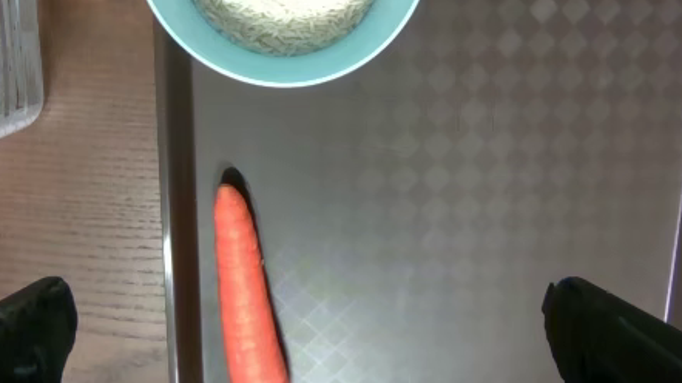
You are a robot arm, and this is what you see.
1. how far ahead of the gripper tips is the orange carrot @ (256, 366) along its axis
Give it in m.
About 0.101 meters.
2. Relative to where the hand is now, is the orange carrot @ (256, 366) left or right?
Left for the orange carrot @ (256, 366).
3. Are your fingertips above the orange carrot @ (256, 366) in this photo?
Yes.
